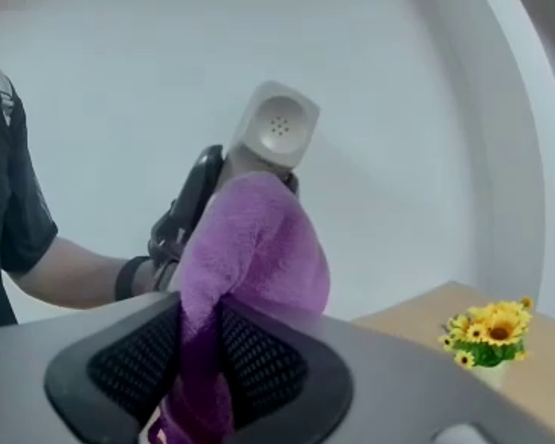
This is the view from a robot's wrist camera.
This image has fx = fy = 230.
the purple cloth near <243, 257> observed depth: 10.9 cm
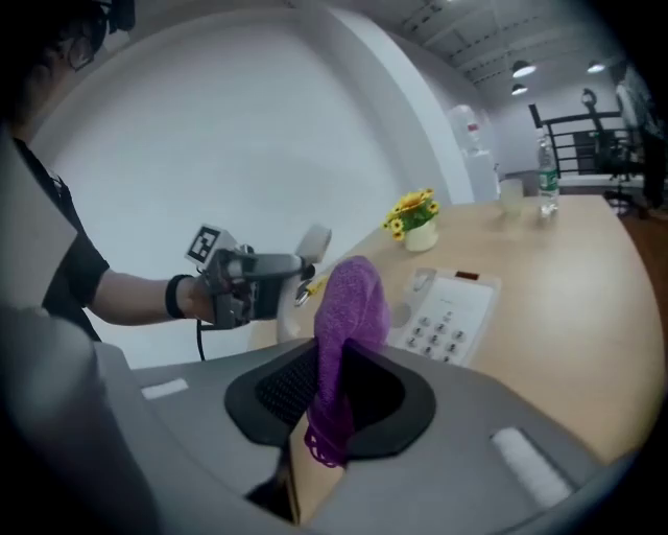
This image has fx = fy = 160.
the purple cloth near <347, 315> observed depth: 10.2 cm
